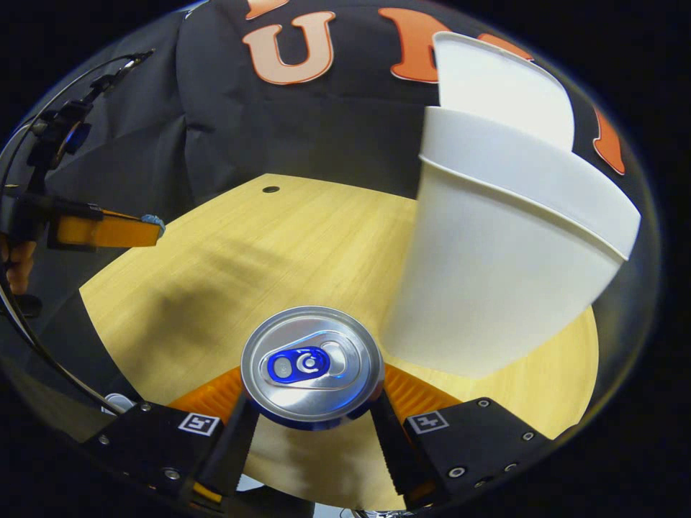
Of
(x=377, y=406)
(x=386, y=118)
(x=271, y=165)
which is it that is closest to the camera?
(x=377, y=406)

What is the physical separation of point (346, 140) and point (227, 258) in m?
0.454

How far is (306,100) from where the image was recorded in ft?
1.532

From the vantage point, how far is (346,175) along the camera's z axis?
2.090 ft

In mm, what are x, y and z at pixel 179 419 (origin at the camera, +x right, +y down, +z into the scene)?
(-62, 73, 50)

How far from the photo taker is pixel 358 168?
23.71 inches

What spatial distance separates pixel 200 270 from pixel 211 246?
8.2 cm

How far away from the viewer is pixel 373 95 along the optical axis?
1.323ft

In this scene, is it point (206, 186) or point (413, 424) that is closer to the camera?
point (413, 424)

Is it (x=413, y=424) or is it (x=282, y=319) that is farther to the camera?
(x=282, y=319)

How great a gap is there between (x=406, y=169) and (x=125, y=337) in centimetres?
76.0

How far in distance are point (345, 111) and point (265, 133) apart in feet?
0.916

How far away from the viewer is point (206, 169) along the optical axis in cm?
65.6

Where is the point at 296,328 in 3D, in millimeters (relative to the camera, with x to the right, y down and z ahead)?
(-24, 40, 110)

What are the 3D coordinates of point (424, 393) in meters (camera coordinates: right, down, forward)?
(0.044, 0.078, 0.096)

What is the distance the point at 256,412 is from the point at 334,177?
67.7 centimetres

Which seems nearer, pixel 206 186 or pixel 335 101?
pixel 335 101

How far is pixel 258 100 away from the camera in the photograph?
1.622ft

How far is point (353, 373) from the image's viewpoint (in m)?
0.098

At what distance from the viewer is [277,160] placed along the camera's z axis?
2.178 ft

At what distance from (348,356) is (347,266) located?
32.5 cm

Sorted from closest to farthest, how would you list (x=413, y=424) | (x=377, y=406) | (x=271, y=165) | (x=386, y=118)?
(x=413, y=424), (x=377, y=406), (x=386, y=118), (x=271, y=165)

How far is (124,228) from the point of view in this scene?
11.1 cm
